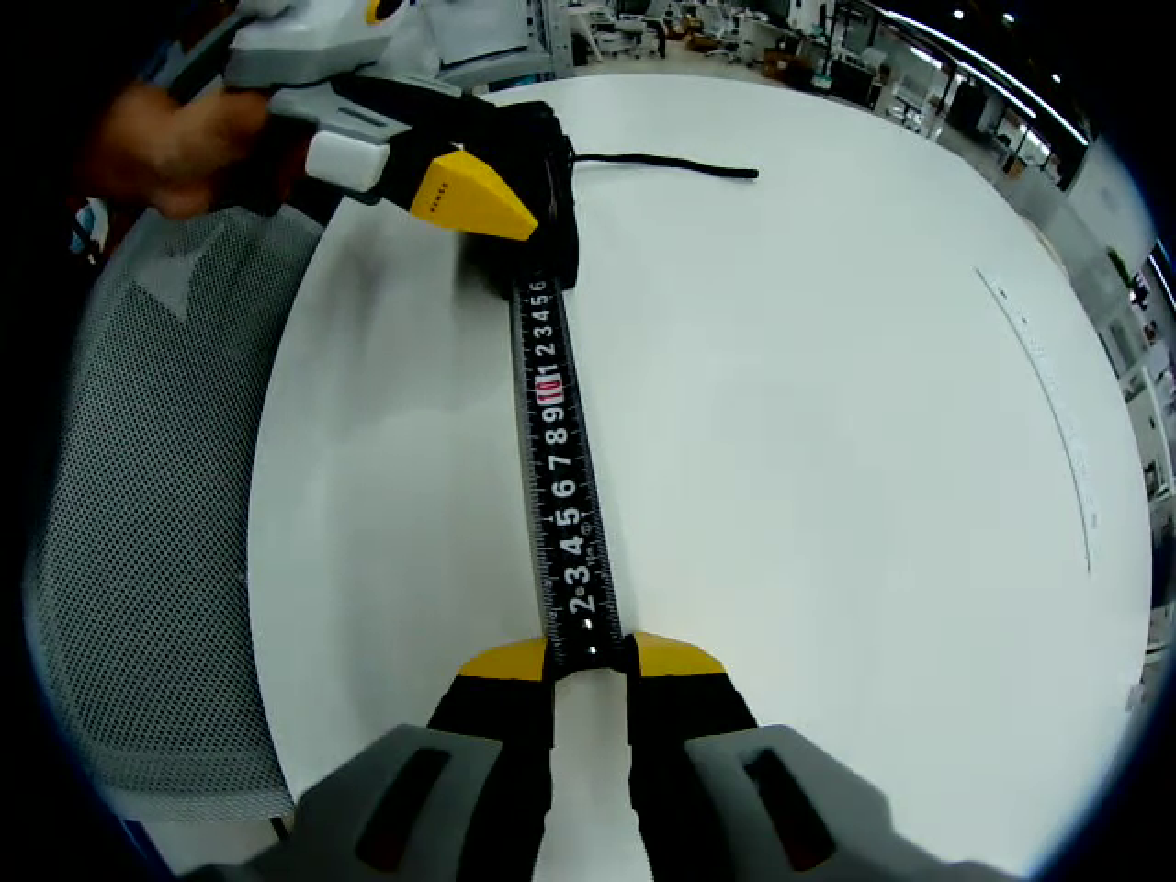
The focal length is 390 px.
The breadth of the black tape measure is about 2.3 cm.
